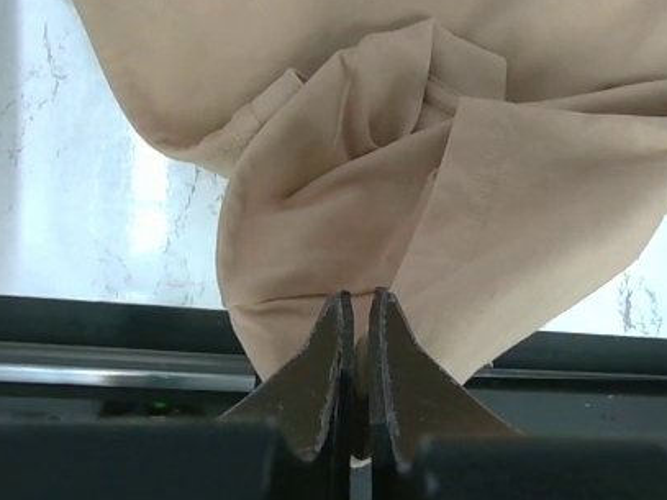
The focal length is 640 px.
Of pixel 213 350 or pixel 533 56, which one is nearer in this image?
pixel 533 56

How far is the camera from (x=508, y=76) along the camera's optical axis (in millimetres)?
283

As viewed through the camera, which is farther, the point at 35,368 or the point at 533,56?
the point at 35,368

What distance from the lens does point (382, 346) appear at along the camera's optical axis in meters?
0.112

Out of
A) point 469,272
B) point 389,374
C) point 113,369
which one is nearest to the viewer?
point 389,374

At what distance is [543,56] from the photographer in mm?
280

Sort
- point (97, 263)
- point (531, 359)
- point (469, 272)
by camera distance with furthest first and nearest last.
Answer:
point (531, 359) > point (97, 263) > point (469, 272)

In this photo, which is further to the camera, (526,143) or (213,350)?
(213,350)

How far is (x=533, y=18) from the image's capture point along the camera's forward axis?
27.2 cm

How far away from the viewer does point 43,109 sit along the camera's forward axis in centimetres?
27.7

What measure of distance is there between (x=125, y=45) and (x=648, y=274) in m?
0.290

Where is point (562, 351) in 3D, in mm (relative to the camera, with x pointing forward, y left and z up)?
(365, -133, -59)

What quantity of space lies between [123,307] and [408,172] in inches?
6.13

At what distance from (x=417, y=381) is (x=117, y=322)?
26.2 cm

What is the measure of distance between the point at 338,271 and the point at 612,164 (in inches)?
5.15

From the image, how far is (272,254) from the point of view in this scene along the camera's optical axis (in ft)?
0.913

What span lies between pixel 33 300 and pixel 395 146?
7.45 inches

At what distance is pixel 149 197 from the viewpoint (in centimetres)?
29.9

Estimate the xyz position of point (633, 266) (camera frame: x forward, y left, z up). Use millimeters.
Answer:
(344, -165, -9)

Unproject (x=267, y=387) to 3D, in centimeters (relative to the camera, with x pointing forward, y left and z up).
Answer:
(9.4, 0.9, -2.0)

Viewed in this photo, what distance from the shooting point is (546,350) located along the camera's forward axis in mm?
363

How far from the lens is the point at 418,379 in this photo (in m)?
0.097

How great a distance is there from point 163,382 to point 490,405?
0.183 metres
